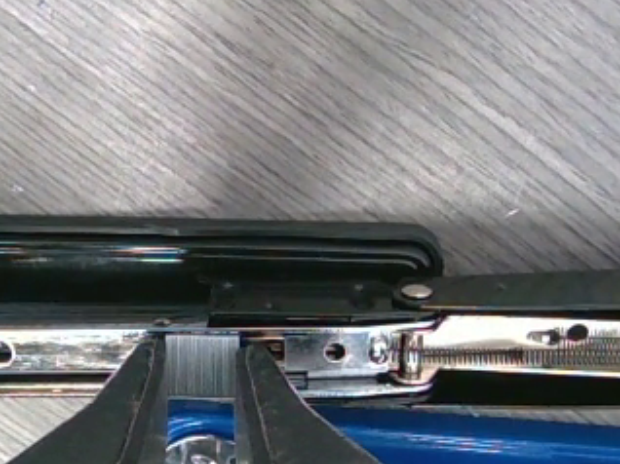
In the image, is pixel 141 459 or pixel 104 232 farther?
pixel 104 232

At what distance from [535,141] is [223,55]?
69 millimetres

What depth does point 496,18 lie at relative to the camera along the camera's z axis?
6.41 inches

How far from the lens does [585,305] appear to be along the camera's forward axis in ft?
0.505

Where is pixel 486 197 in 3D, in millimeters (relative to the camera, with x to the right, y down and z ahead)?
(38, -7, 174)

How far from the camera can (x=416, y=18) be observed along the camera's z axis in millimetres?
162

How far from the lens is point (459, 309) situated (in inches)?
6.02

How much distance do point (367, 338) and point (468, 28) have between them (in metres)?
0.067

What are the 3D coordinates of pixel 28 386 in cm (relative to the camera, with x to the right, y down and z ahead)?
(-6.0, 3.3, 15.5)

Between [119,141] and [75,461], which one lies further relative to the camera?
[119,141]

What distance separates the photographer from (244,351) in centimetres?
13.6

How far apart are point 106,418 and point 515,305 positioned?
86mm

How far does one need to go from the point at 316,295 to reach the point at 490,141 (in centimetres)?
5.0

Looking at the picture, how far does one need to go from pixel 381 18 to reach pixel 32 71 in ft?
0.247

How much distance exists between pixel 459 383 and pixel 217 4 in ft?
0.302

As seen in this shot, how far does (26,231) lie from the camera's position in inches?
6.58

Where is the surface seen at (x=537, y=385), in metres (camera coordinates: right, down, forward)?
(0.045, 0.031, 0.160)

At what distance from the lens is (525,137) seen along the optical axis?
17.0 cm

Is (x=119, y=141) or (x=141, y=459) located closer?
(x=141, y=459)

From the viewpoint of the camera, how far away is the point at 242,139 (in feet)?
0.553

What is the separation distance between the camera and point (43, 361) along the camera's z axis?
15.2cm
